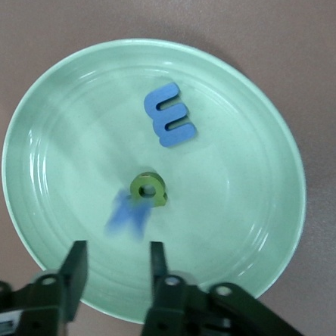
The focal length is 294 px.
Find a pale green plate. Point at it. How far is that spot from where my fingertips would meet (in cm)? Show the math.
Where the fingertips would meet: at (117, 268), depth ≈ 16.4 cm
Pale green plate: at (54, 147), depth ≈ 21.6 cm
Ahead = object depth - fingertip depth = 21.6 - 16.4 = 5.2 cm
Right of the fingertips ≈ -4.9 cm
Down from the fingertips ≈ -7.0 cm
Total distance = sqrt(ahead^2 + right^2 + down^2) = sqrt(5.2^2 + (-4.9)^2 + (-7.0)^2) = 10.0 cm
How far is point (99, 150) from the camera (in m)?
0.21
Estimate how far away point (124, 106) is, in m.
0.20
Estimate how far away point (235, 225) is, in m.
0.20
